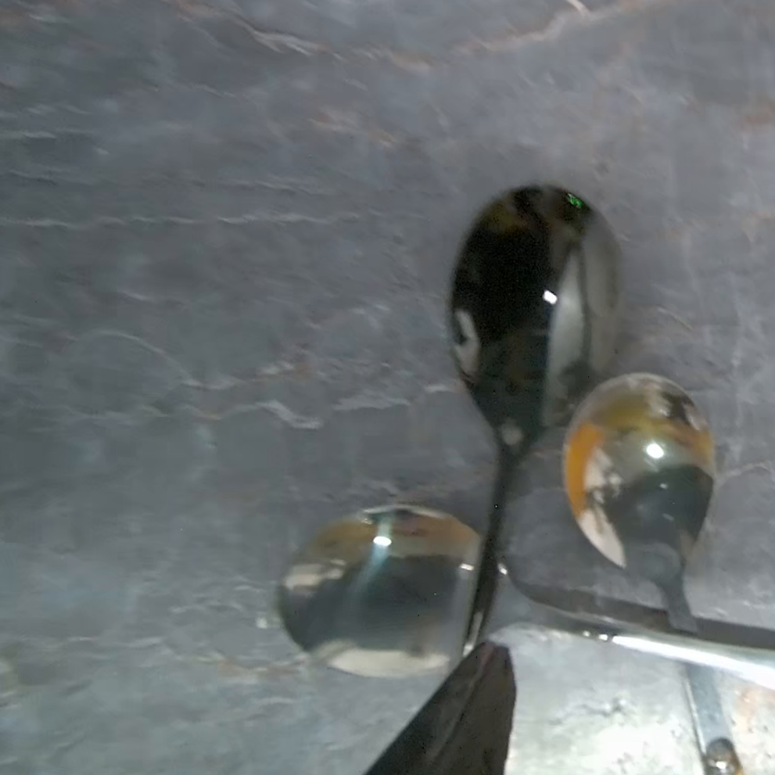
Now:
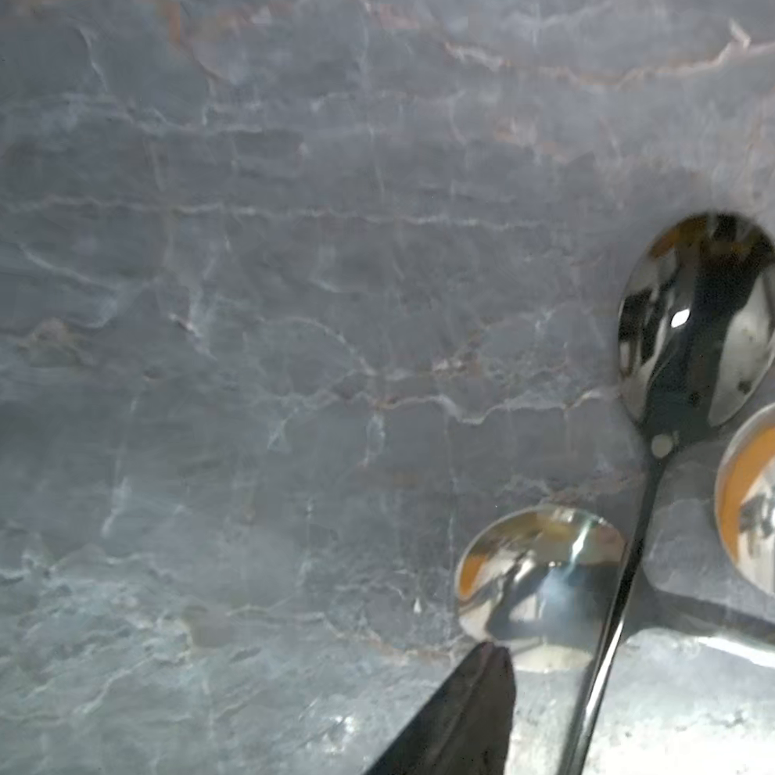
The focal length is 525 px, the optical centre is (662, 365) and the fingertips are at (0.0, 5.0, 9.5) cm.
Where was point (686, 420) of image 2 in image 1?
[525, 407]
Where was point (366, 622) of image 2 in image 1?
[207, 643]
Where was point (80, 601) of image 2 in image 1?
out of view
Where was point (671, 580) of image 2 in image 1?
[535, 572]
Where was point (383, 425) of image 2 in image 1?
[211, 436]
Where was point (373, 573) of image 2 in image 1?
[211, 592]
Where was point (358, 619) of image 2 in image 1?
[198, 641]
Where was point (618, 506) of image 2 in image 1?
[471, 501]
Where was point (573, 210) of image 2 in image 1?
[404, 197]
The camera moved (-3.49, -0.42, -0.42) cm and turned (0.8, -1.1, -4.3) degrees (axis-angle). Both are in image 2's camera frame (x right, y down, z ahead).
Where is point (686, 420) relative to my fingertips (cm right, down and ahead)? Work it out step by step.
Same point in image 1: (525, 407)
Lens distortion: small
Corrected for the turn = (525, 407) rotated by (-0.8, 1.1, 4.3) degrees = (533, 404)
Parallax in x = 533 - 686 = -153 px
Pixels from centre = 533 - 662 = -129 px
Depth = (focal length * move right - pixels from centre * move ahead) / parallax = (525 * (-3.49) - (-129) * (-0.42)) / (-153) = (-1832.25 - 54.18) / (-153) = -1886.43 / (-153) = 12.3 cm
Right of the camera = (x - centre x) * depth / focal length = (686 - 662) * 12.3 / 525 = 0.6 cm
Down from the camera = (y - centre y) * depth / focal length = (420 - 365) * 12.3 / 525 = 1.3 cm
Offset = (right, down, depth) - fingertips = (0.6, 1.3, 12.3) - (0.0, 5.0, 9.5) = (0.6, -3.7, 2.8) cm
Between the fingers? no
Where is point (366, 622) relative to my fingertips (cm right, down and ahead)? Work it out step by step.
Same point in image 1: (207, 643)
Lens distortion: small
Corrected for the turn = (207, 643) rotated by (-0.8, 1.1, 4.3) degrees = (202, 613)
Parallax in x = 202 - 366 = -164 px
Pixels from centre = 202 - 662 = -460 px
Depth = (focal length * move right - pixels from centre * move ahead) / parallax = (525 * (-3.49) - (-460) * (-0.42)) / (-164) = (-1832.25 - 193.2) / (-164) = -2025.45 / (-164) = 12.4 cm
Right of the camera: about -7.0 cm
Down from the camera: about 5.6 cm
Offset = (right, down, depth) - fingertips = (-7.0, 5.6, 12.4) - (0.0, 5.0, 9.5) = (-7.0, 0.6, 2.9) cm
Between the fingers? no
